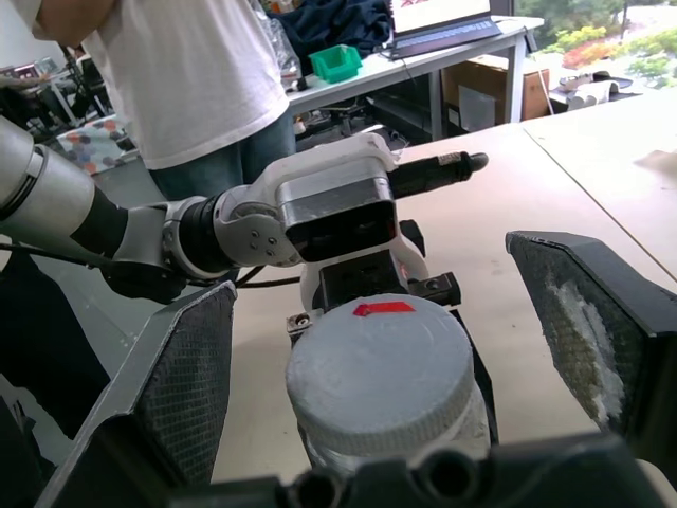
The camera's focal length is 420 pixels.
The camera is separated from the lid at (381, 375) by 9 cm.
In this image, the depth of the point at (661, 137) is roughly 52 cm.
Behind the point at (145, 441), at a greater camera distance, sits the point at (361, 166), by 10 cm.
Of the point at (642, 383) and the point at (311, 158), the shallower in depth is the point at (642, 383).
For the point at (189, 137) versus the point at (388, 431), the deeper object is the point at (189, 137).
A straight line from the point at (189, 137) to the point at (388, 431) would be 91 cm long.
